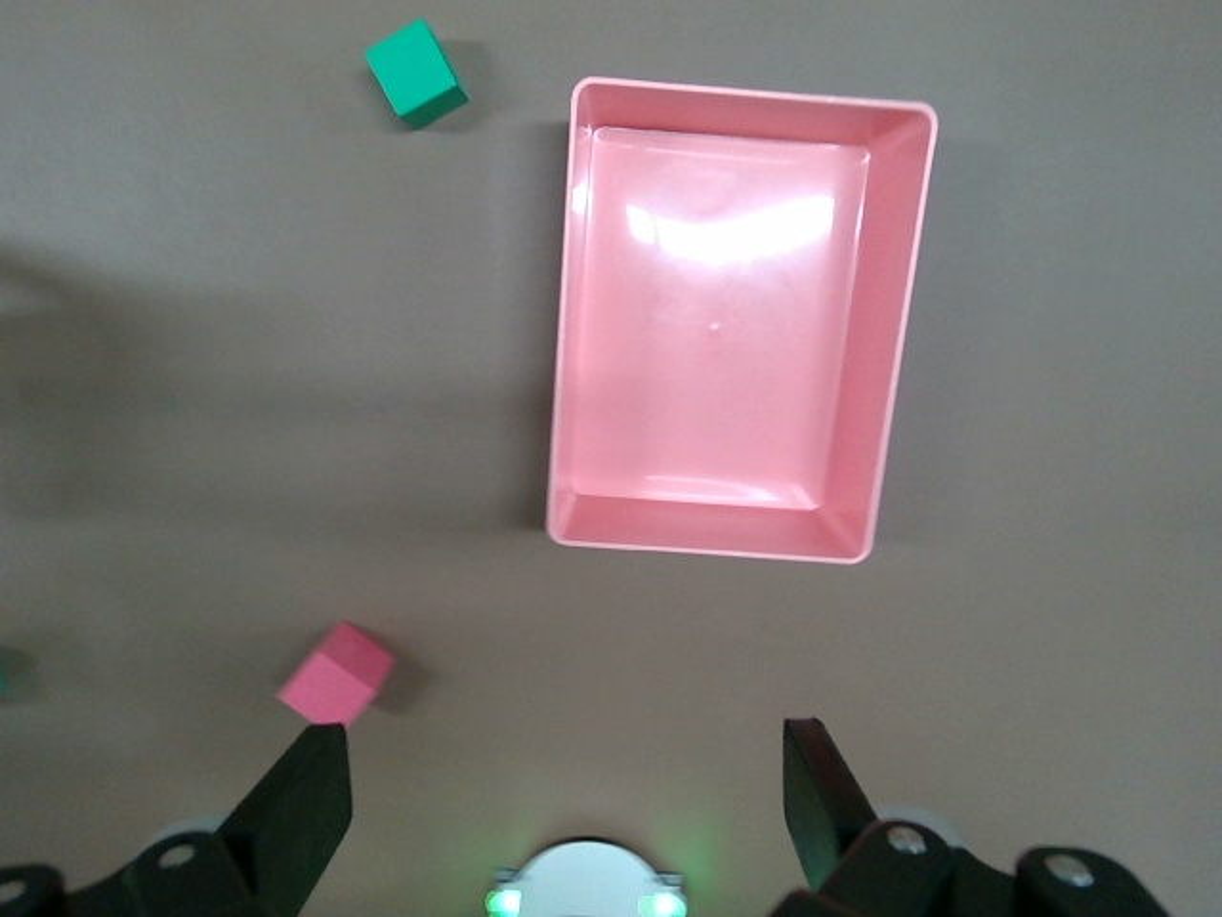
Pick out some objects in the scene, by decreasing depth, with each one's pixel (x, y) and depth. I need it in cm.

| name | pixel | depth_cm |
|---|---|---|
| pink cube | [348, 669] | 62.8 |
| pink plastic tray | [739, 266] | 59.5 |
| green cube | [411, 67] | 51.4 |

